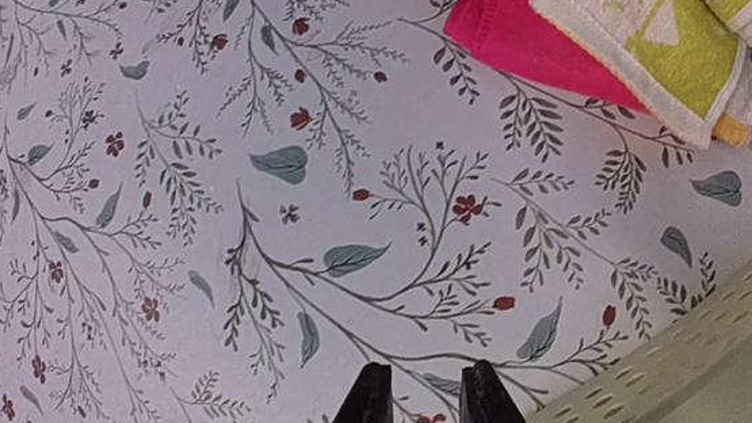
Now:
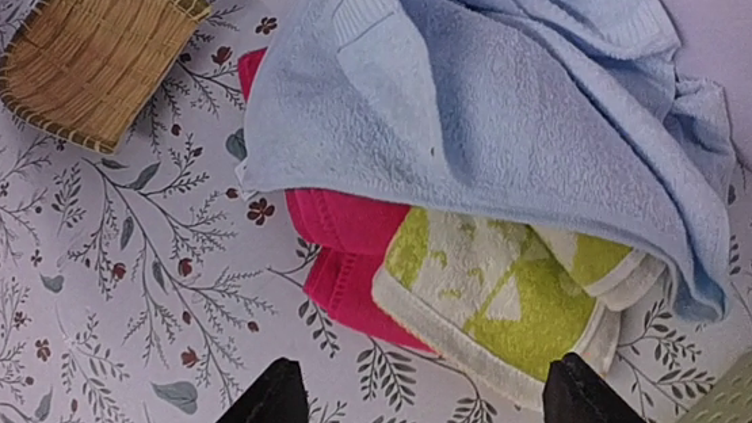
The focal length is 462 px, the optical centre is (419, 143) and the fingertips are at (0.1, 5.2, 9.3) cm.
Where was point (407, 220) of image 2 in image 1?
out of view
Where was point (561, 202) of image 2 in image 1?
out of view
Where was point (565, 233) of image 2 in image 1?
out of view
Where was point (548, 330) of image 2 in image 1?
[702, 60]
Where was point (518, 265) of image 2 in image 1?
out of view
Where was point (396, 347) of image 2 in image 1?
[541, 93]
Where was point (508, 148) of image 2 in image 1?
out of view
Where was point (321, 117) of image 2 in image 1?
out of view
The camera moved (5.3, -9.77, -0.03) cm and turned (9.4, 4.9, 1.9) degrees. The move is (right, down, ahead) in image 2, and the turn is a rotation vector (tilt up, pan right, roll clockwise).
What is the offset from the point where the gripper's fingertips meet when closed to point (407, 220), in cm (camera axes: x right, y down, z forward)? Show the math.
Match in image 1: out of view, so can't triangulate
Depth by eye ≈ 20.1 cm
Right of the camera = (x − centre x) × depth / focal length = (407 − 419) × 20.1 / 462 = -0.5 cm
Down from the camera = (y − centre y) × depth / focal length = (220 − 143) × 20.1 / 462 = 3.4 cm
From the fingertips = (right, down, depth) − fingertips = (-0.5, 3.4, 20.1) − (0.1, 5.2, 9.3) = (-0.6, -1.8, 10.8) cm
Between the fingers? no
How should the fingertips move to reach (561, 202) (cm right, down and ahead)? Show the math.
Match in image 1: out of view, so can't triangulate
Depth by eye ≈ 17.1 cm
Right of the camera ≈ 5.5 cm
Down from the camera ≈ 2.3 cm
From the fingertips = (right, down, depth) − fingertips = (5.5, 2.3, 17.1) − (0.1, 5.2, 9.3) = (5.4, -2.9, 7.8) cm
Between the fingers? no
